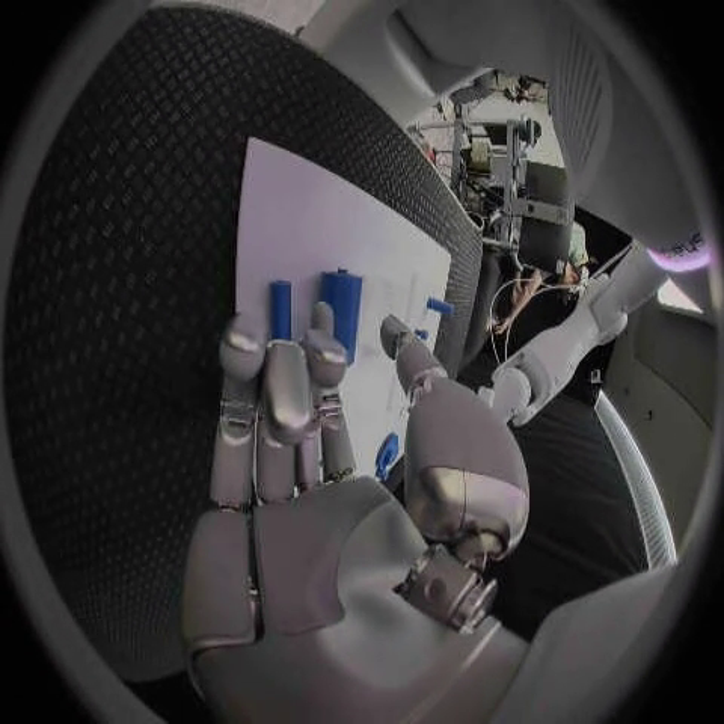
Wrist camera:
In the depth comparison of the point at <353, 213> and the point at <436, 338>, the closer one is the point at <353, 213>.
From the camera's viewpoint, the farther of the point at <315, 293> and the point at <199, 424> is the point at <315, 293>.
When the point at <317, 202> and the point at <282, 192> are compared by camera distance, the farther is the point at <317, 202>.
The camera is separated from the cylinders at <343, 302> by 5.7 in.
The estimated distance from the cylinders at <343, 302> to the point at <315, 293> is 1.2 in.
